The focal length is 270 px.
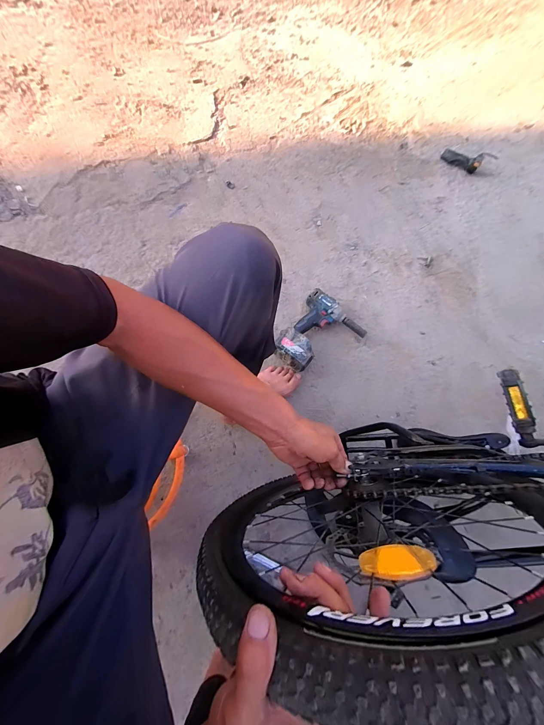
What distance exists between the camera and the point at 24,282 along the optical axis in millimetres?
207

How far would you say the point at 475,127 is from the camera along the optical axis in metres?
1.041

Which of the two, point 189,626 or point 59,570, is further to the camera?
point 189,626

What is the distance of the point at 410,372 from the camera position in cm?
81.7

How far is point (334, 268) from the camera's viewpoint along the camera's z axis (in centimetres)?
89.2

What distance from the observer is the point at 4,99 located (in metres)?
0.963

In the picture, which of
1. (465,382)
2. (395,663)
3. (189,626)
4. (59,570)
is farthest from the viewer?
(465,382)

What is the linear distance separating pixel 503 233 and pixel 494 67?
30.77 inches

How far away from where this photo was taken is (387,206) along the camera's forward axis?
96.1 cm

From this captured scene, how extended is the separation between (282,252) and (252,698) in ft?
3.030

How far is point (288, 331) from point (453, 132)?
41.99 inches

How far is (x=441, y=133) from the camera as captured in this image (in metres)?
1.031

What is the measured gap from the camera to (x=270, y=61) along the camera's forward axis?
3.604ft

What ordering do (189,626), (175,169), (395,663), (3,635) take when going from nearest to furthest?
(395,663), (3,635), (189,626), (175,169)

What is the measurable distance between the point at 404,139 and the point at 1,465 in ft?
4.767

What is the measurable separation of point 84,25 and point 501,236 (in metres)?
1.807

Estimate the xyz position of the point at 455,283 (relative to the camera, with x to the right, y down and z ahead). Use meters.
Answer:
(0.614, -0.265, 0.902)

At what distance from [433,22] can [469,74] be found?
30.8 cm

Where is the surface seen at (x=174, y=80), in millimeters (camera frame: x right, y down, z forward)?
(-376, -1084, 1037)

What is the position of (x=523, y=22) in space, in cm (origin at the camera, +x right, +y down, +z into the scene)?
(107.4, -145.3, 115.2)

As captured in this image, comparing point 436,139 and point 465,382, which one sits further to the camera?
point 436,139

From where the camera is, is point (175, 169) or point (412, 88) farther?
point (412, 88)

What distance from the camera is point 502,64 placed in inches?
43.57
